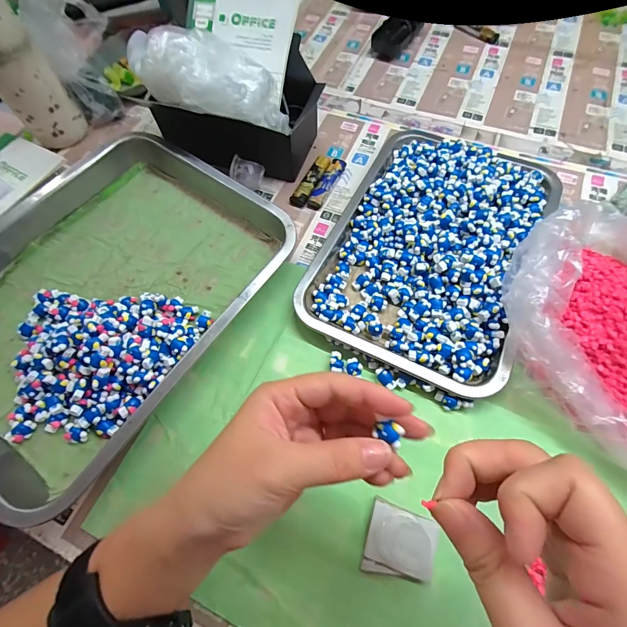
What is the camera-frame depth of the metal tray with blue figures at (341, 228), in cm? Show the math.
Edge pixels: (518, 158), (450, 395)
Physical span across the view ≈ 26.5 cm
Span in the image = sqrt((518 - 450)^2 + (395 - 158)^2) = 247 px
Focal length ≈ 350 px
Depth = focal length * physical span / span in the image = 350 * 26.5 / 247 = 37.6 cm
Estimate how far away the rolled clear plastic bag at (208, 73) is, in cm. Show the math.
Edge pixels: (126, 55), (277, 90)
Physical span across the view ≈ 17.0 cm
Span in the image = sqrt((277 - 126)^2 + (90 - 55)^2) = 155 px
Depth = focal length * physical span / span in the image = 350 * 17.0 / 155 = 38.4 cm
